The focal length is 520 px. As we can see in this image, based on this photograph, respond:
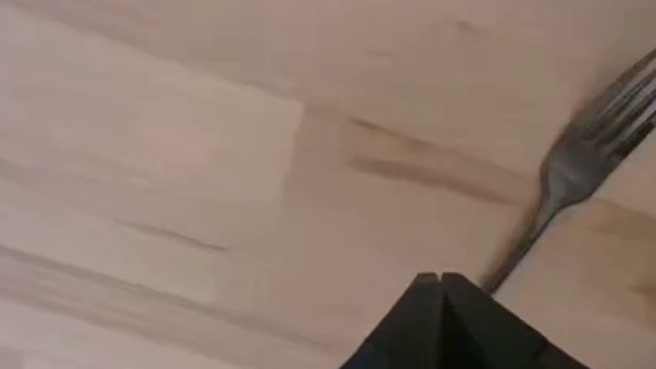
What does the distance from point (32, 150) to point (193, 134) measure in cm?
6.7

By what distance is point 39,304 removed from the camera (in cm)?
24.2

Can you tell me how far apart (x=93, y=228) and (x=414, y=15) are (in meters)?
0.16

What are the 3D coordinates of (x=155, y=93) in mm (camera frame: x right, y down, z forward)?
(-67, -36, 213)

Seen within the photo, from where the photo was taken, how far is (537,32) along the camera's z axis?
0.19 m

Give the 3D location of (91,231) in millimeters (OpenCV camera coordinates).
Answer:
(-99, 20, 231)

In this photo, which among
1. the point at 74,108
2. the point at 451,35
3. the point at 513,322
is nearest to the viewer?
the point at 513,322

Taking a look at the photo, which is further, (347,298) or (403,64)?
(347,298)

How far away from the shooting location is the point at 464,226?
8.25 inches

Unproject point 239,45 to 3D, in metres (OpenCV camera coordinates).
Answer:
(-0.033, -0.053, 0.204)

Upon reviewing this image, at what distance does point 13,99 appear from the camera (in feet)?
0.72

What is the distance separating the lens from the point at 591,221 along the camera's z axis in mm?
202

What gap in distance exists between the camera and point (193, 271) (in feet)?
0.75

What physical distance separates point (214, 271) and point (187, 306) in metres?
0.02

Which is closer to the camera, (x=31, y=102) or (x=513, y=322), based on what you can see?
(x=513, y=322)

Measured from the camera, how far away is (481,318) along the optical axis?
78 millimetres

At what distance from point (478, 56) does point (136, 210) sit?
153 millimetres

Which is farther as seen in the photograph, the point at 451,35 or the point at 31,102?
the point at 31,102

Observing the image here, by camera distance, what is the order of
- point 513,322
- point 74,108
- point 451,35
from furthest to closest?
1. point 74,108
2. point 451,35
3. point 513,322

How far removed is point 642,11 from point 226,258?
19.2 cm

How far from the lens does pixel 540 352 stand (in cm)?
6.5

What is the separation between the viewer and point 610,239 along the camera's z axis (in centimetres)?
20.2

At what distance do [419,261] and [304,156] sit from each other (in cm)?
6.5
